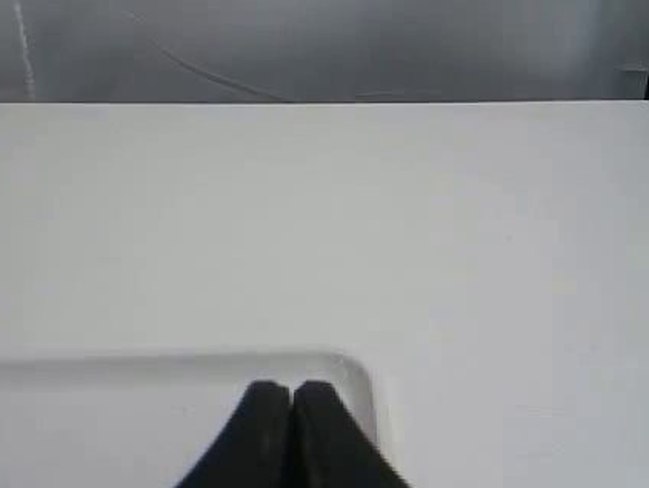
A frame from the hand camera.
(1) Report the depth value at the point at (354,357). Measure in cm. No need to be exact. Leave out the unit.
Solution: 41
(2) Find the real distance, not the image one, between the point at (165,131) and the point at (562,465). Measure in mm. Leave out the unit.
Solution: 444
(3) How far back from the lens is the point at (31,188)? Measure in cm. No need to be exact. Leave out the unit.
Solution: 57
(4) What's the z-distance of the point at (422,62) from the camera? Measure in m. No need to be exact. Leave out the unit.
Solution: 0.77
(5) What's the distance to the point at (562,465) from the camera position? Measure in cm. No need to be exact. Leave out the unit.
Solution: 35
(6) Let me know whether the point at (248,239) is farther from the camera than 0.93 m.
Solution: nope
